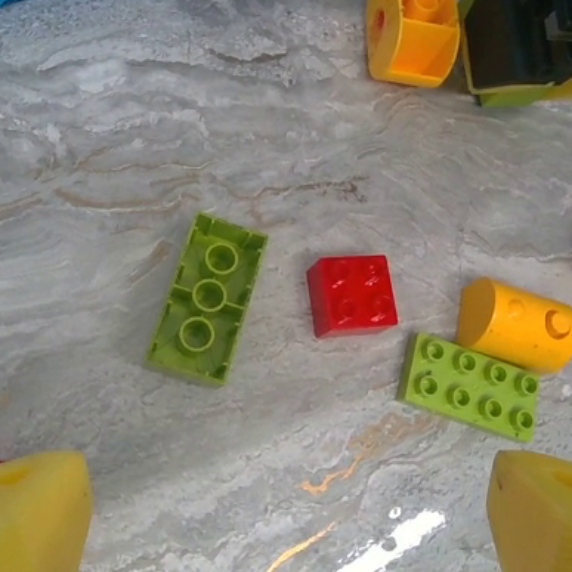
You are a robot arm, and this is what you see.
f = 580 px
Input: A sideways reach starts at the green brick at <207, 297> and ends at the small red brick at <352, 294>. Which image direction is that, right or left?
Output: right
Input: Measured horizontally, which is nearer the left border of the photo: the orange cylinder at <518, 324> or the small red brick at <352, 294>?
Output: the small red brick
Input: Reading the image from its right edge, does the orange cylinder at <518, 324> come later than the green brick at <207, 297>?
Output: no
